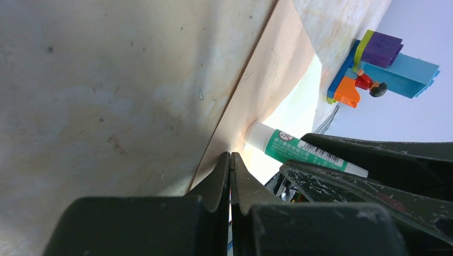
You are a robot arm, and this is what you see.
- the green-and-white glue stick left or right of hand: right
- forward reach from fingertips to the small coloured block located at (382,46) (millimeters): 218
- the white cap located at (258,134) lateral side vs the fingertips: right
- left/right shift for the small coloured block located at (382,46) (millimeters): right by 217
